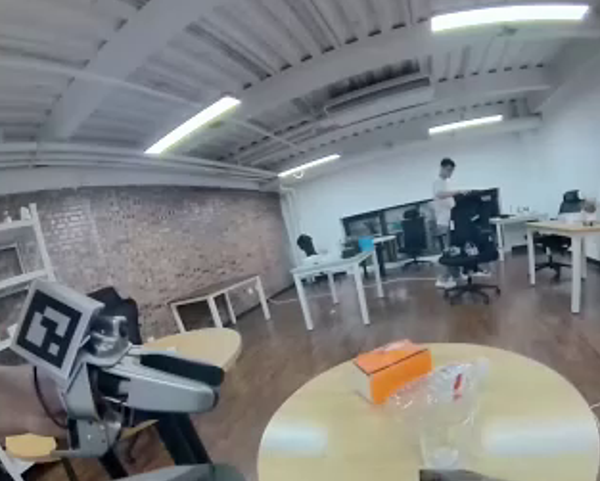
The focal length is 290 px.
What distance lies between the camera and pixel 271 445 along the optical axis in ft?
1.393

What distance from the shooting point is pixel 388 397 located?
18.92 inches

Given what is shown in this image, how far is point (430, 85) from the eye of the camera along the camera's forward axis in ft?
11.245

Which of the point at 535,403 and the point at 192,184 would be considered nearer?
the point at 535,403

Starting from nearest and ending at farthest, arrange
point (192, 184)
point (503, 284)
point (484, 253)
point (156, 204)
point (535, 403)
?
point (535, 403) → point (484, 253) → point (503, 284) → point (156, 204) → point (192, 184)

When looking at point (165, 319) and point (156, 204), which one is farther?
point (156, 204)

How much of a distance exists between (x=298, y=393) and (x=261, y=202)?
6109 millimetres

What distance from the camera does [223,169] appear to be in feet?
16.080

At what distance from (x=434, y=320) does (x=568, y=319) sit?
1.239 m

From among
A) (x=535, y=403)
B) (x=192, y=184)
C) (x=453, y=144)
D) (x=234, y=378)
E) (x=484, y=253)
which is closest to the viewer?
(x=535, y=403)

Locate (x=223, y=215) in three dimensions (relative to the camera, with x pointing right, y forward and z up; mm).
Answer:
(-1350, 5224, 467)

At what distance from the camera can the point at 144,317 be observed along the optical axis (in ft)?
10.817

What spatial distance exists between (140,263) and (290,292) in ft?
10.119

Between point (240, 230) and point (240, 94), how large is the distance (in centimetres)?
270.1

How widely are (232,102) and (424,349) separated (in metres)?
2.561

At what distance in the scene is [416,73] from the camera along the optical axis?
11.226ft

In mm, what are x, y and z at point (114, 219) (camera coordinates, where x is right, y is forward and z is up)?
(-2241, 3319, 357)

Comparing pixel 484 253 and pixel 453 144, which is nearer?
pixel 484 253

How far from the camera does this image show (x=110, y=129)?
3194 mm

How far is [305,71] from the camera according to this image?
10.146 ft

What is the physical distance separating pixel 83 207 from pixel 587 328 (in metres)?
4.986

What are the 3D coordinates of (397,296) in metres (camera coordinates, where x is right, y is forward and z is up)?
(1.339, 3.784, -0.719)

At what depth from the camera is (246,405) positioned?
1843 millimetres
